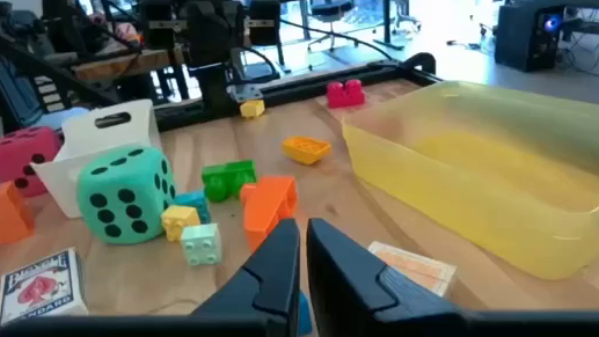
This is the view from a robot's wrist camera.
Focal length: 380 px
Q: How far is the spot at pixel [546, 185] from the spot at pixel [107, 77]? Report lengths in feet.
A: About 5.4 feet, straight-line.
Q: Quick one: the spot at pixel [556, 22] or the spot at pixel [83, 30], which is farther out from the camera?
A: It would be the spot at pixel [556, 22].
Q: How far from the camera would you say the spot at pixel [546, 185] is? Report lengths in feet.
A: Close to 1.3 feet.
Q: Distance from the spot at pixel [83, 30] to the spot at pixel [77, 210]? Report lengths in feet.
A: roughly 6.5 feet
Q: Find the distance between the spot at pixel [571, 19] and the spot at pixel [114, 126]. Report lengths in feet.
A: Looks like 12.9 feet.
